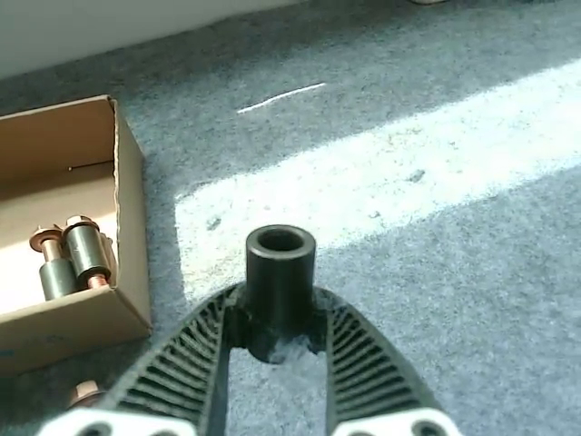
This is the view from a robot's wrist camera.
<question>If I drew a straight line from the black sleeve at pixel x=279, y=273 to the box at pixel x=132, y=209, how long would it be?</question>
<answer>The straight-line distance between the black sleeve at pixel x=279, y=273 and the box at pixel x=132, y=209 is 0.173 m.</answer>
<question>How long would a straight line from the surface at x=289, y=40 to the surface at x=28, y=372 be?</question>
<answer>A string stretched from the surface at x=289, y=40 to the surface at x=28, y=372 would measure 0.342 m.</answer>
<question>Find the depth of the box at pixel x=132, y=209.</question>
<answer>The z-distance from the camera to the box at pixel x=132, y=209 is 0.246 m.</answer>
<question>How much more distant than the black sleeve at pixel x=279, y=273 is the surface at x=512, y=185?</question>
<answer>From the viewpoint, the surface at x=512, y=185 is farther than the black sleeve at pixel x=279, y=273 by approximately 0.169 m.</answer>
<question>How far from the camera would you say the surface at x=289, y=40 is?</question>
<answer>The camera sees the surface at x=289, y=40 at a depth of 0.401 m.</answer>
<question>whats closer to the camera the surface at x=508, y=173 or the surface at x=28, y=372</question>
<answer>The surface at x=508, y=173 and the surface at x=28, y=372 differ in depth, and the closer of them is the surface at x=28, y=372.</answer>
<question>Give the depth of the surface at x=432, y=184 relative to the camera.</question>
<answer>In this image, the depth of the surface at x=432, y=184 is roughly 0.277 m.</answer>
